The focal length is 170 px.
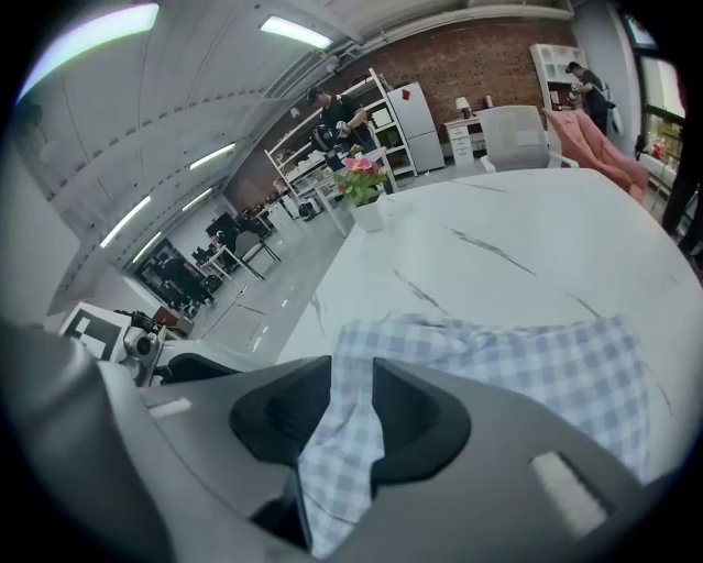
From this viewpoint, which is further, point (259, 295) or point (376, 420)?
point (259, 295)

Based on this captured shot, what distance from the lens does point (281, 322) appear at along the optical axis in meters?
1.63

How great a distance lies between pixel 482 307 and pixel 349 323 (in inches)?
6.51

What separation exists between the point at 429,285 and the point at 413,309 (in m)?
0.04

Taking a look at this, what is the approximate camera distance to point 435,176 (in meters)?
2.25

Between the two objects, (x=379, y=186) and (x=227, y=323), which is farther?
(x=227, y=323)

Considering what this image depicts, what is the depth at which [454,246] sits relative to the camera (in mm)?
223

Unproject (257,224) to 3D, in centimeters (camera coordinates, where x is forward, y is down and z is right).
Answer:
(512.7, -194.4, -324.8)

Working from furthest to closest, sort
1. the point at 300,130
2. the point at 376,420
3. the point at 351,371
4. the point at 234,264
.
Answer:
1. the point at 234,264
2. the point at 300,130
3. the point at 351,371
4. the point at 376,420

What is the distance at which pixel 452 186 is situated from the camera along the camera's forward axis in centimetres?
33.9

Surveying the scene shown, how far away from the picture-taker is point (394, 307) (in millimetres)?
210

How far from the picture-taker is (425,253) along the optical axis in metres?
0.24

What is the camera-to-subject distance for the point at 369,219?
1.105 feet

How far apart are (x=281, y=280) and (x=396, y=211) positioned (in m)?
2.21

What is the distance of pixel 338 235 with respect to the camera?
7.658 ft

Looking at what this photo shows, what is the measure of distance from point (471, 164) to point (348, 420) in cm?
342.9

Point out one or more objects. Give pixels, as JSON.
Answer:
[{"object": "checked cloth", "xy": [527, 362]}]

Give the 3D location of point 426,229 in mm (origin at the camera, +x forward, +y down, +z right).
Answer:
(282, -97, 139)
